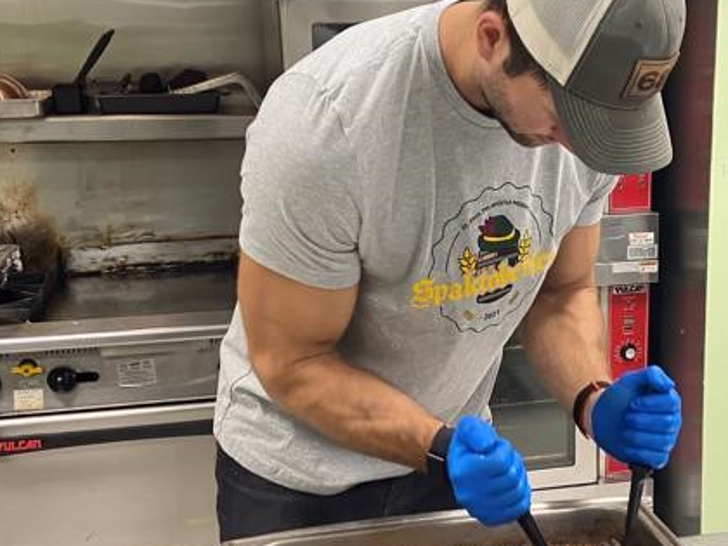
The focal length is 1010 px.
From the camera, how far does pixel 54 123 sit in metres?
2.77

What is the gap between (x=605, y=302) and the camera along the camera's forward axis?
110 inches

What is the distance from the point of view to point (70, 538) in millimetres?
2662

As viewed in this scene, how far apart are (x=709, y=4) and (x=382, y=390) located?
1.53 metres

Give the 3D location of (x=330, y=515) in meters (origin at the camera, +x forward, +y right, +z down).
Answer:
(1.59, -0.05, 0.38)

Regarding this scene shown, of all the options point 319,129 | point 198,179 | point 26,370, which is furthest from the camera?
point 198,179

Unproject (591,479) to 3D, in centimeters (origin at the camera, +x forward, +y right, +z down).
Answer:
(293, 67, 61)

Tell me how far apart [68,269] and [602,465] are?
173 cm

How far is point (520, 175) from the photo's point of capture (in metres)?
1.41

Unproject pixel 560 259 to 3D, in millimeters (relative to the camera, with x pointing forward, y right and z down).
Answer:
(1655, 327, -23)

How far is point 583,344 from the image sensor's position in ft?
5.36

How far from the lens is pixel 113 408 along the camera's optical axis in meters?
2.60

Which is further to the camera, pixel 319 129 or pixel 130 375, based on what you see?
pixel 130 375

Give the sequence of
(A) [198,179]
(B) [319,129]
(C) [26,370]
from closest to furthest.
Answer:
(B) [319,129] → (C) [26,370] → (A) [198,179]

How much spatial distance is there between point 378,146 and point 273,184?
148 millimetres

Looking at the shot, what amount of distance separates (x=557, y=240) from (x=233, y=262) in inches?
72.6

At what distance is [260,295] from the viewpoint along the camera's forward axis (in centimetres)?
142

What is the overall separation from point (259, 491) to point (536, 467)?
1.49m

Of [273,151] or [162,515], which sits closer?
[273,151]

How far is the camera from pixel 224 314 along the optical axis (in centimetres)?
264

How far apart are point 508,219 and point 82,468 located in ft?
5.29

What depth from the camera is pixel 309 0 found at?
8.46 feet
